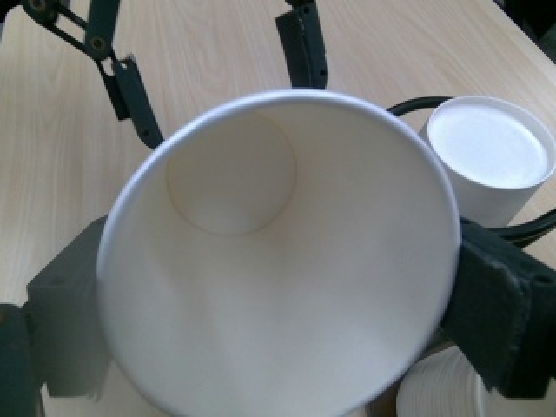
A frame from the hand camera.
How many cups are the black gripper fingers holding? The gripper fingers are holding one cup.
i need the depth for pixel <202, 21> 17.8 inches
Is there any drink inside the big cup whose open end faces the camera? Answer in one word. No
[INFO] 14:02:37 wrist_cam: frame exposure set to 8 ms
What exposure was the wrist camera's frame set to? The frame exposure was set to 8 ms.
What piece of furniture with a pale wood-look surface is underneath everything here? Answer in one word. Table
